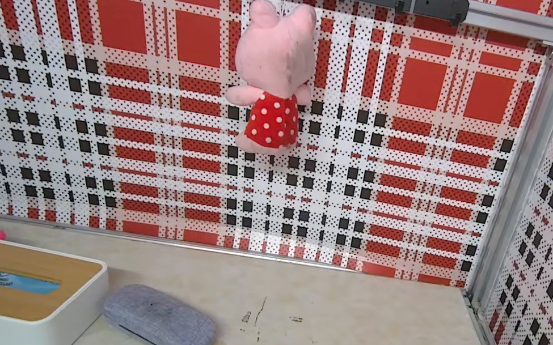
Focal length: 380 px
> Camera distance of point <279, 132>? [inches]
22.6 in
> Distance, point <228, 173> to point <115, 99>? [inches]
8.4 in
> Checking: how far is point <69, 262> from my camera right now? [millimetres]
589 mm
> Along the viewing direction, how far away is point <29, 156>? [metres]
0.799 m
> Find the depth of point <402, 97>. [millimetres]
623 mm
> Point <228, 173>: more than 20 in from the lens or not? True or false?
true
